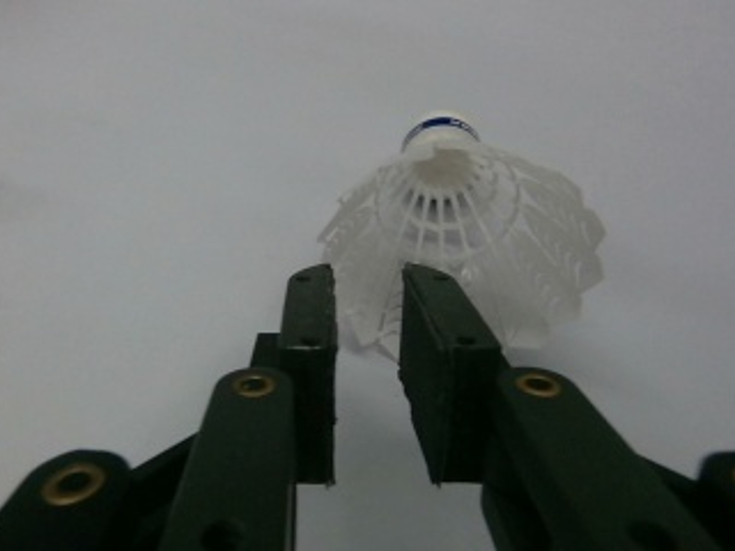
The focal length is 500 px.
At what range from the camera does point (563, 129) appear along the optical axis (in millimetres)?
193

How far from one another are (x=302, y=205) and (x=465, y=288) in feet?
0.21

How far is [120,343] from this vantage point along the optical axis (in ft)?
0.44

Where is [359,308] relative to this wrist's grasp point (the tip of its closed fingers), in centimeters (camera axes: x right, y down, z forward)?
(-0.1, 0.2, 1.6)

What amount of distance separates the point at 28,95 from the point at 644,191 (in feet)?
0.78

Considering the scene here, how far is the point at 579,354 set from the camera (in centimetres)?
14.1

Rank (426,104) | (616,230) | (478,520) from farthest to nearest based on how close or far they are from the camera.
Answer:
1. (426,104)
2. (616,230)
3. (478,520)

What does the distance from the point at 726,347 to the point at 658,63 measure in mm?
134

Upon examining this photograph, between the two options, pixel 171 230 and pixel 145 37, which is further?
pixel 145 37

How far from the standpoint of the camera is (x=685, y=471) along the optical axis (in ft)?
0.41

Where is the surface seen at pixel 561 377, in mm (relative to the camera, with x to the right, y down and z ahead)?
(28, 15, 74)

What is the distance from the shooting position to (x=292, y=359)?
7.4 centimetres

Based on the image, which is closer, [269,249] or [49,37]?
[269,249]

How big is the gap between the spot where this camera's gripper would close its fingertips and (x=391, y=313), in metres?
0.02

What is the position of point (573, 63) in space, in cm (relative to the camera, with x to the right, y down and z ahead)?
(8.6, -9.0, 21.7)

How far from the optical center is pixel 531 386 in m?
0.07

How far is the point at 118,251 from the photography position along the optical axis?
15.3cm

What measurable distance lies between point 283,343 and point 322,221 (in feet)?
0.30

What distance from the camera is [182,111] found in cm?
19.1

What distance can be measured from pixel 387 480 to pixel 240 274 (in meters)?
0.07

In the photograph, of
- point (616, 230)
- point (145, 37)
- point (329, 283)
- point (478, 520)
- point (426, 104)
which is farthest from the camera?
point (145, 37)

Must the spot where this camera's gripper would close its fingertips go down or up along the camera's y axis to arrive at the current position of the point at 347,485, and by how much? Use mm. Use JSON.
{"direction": "down", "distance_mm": 43}

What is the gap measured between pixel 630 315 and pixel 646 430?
1.31 inches

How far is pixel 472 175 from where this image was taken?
5.29 inches

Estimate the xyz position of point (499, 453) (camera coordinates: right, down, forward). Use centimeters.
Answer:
(1.9, 2.5, 7.2)

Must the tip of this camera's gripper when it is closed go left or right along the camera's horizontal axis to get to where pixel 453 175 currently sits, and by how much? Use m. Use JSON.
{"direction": "right", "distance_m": 0.024}

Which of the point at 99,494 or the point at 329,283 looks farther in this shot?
the point at 329,283
